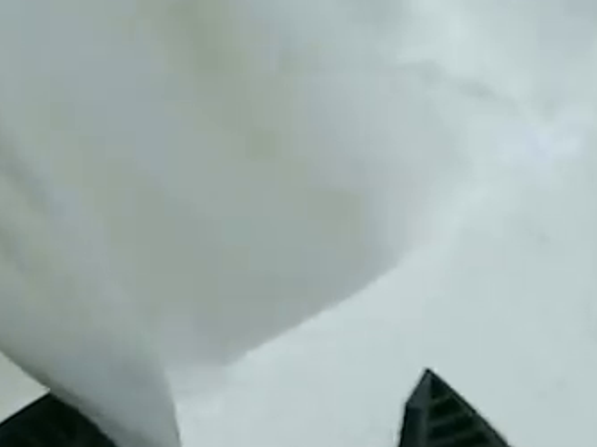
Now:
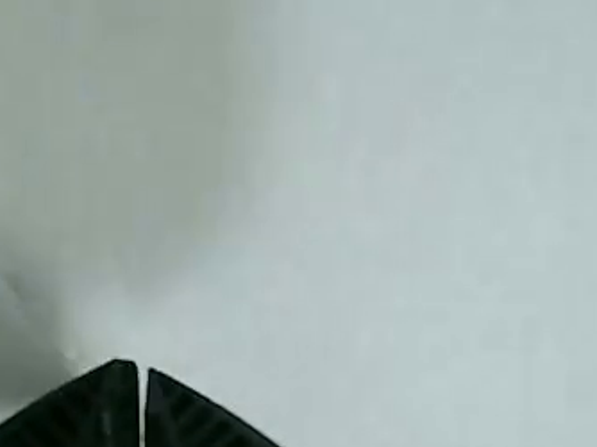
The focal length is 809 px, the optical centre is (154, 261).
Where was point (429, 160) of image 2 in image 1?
out of view
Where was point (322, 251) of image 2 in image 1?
out of view
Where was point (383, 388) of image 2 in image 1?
out of view
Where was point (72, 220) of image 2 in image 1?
out of view
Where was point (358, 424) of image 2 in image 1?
out of view
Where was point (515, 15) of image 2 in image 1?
out of view
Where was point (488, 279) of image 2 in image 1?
out of view
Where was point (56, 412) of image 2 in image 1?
on the gripper
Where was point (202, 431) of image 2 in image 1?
on the gripper
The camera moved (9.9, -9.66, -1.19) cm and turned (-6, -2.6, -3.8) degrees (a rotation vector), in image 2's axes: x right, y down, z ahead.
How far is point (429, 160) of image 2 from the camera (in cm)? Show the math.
Same point in image 1: out of view, so can't triangulate
Depth: about 13.9 cm
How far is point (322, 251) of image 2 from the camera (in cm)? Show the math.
Same point in image 1: out of view, so can't triangulate
Depth: about 14.1 cm
